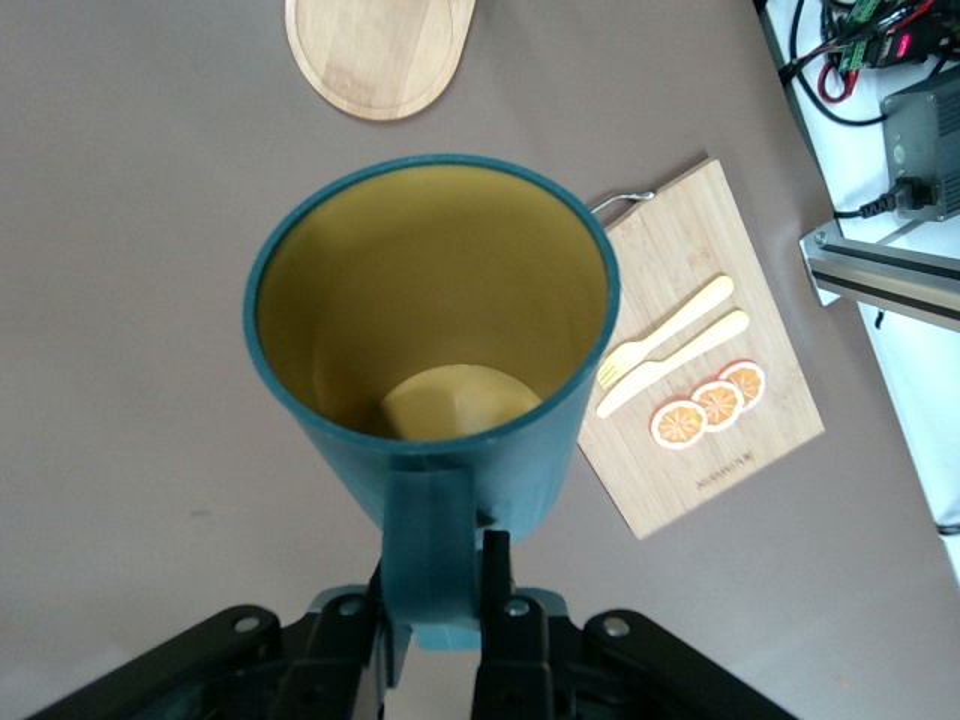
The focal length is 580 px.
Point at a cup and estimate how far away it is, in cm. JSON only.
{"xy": [431, 303], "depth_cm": 18.0}
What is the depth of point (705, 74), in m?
0.509
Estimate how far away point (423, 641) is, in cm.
12.7
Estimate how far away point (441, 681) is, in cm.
70.1
